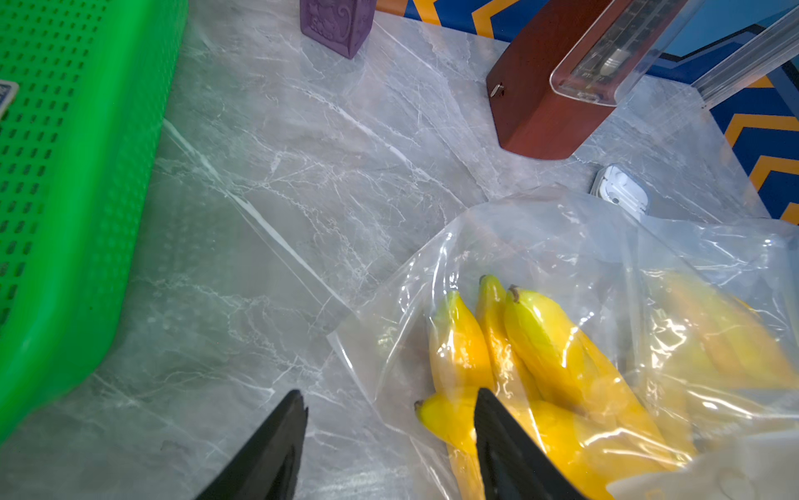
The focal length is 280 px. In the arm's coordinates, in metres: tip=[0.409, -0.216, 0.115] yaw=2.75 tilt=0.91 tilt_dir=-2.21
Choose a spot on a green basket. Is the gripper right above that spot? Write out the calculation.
Green basket: at (73, 214)
Going straight down, the gripper lands at: (346, 388)
Gap right in the image ~ -0.108 m
Gap up in the image ~ 0.054 m
Image right, in the arm's axes = (cos(yaw), sin(yaw)) = (cos(2.75), sin(2.75)) = (-0.924, 0.382)
Image up, in the arm's axes = (-sin(yaw), cos(yaw)) = (-0.382, -0.924)
Move = gap right * image right + gap up * image up = -0.108 * (-0.924, 0.382) + 0.054 * (-0.382, -0.924) = (0.079, -0.091) m
Goal = tip + move = (0.409, -0.216) + (0.079, -0.091) = (0.488, -0.307) m
Distance to move = sqrt(0.079**2 + (-0.091)**2) = 0.121 m
Lined up (within 0.02 m)? 0.121 >= 0.02, so no
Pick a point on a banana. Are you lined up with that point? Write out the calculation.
Banana: at (459, 351)
Going straight down, the gripper lands at: (346, 388)
Gap right in the image ~ 0.055 m
Gap up in the image ~ 0.019 m
Image right, in the arm's axes = (cos(yaw), sin(yaw)) = (cos(2.75), sin(2.75)) = (-0.924, 0.382)
Image up, in the arm's axes = (-sin(yaw), cos(yaw)) = (-0.382, -0.924)
Move = gap right * image right + gap up * image up = 0.055 * (-0.924, 0.382) + 0.019 * (-0.382, -0.924) = (-0.058, 0.003) m
Goal = tip + move = (0.409, -0.216) + (-0.058, 0.003) = (0.351, -0.213) m
Distance to move = sqrt((-0.058)**2 + 0.003**2) = 0.058 m
Lined up (within 0.02 m)? 0.058 >= 0.02, so no
